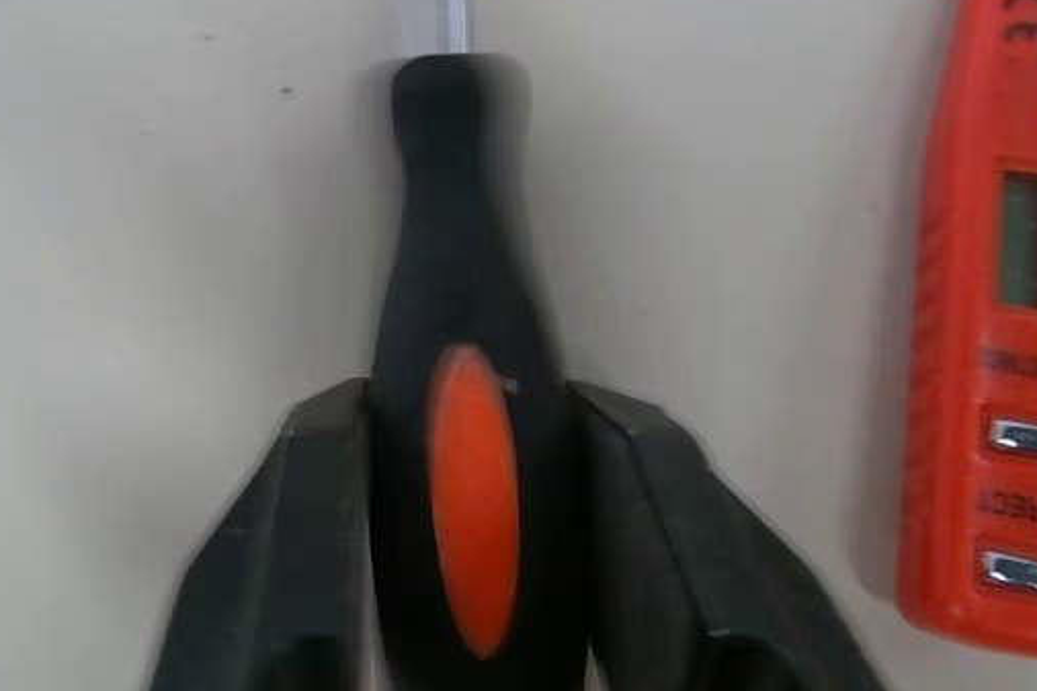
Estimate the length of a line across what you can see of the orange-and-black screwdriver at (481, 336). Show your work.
Physical span: about 2.0 cm
Opposite edges: (378, 338), (546, 336)
Span in the image = sqrt((546 - 378)^2 + (338 - 336)^2) = 168 px
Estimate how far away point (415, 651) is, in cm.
8.6
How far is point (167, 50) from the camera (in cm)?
11.9
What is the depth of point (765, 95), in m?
0.105
